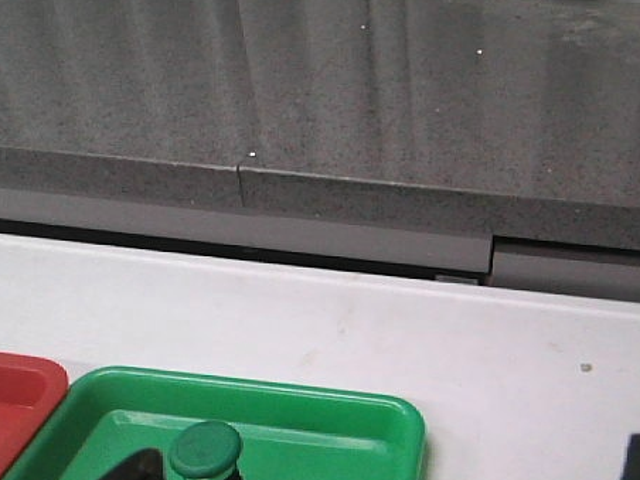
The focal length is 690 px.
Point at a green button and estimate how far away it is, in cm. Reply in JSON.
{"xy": [206, 450], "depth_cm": 37.2}
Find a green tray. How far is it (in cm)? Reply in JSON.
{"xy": [332, 458], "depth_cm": 46.5}
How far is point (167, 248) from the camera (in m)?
0.68
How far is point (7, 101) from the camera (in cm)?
73.5
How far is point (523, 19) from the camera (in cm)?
94.5
